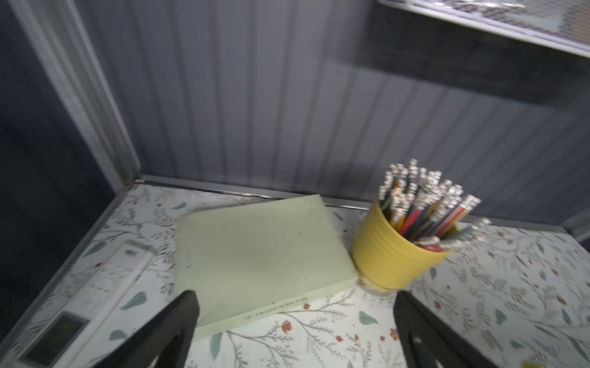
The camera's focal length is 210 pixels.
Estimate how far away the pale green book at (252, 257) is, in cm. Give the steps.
Physical size: about 26.6 cm
Edge pixels: (175, 283), (335, 230)
Apparent size = sqrt((335 - 175)^2 + (283 - 230)^2) = 169 px
Depth = focal length * physical size / apparent size = 210 * 26.6 / 169 = 33.1 cm
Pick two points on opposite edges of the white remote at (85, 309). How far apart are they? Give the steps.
Physical size: about 5.3 cm
Edge pixels: (72, 297), (101, 324)
Apparent size = sqrt((101 - 72)^2 + (324 - 297)^2) = 40 px
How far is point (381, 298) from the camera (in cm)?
36.0
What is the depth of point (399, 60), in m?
0.335
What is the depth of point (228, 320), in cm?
27.3
